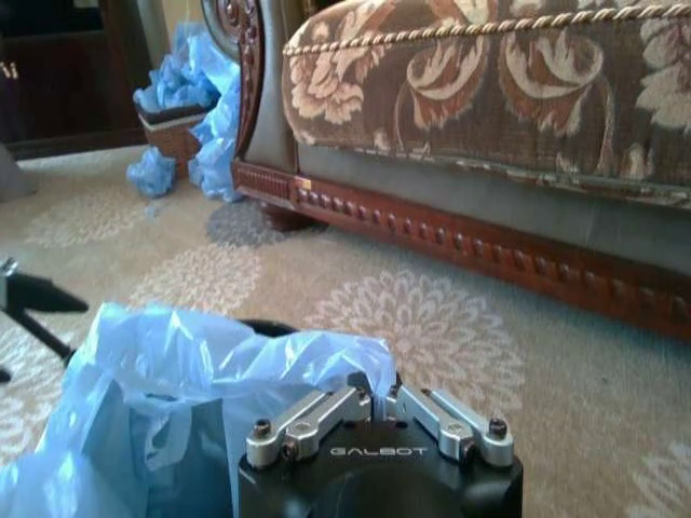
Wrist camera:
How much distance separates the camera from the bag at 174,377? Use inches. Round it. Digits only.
10
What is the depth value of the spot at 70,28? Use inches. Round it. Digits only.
65
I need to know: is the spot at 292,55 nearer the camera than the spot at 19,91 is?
yes
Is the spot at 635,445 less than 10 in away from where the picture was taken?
no
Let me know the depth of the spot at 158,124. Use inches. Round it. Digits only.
53
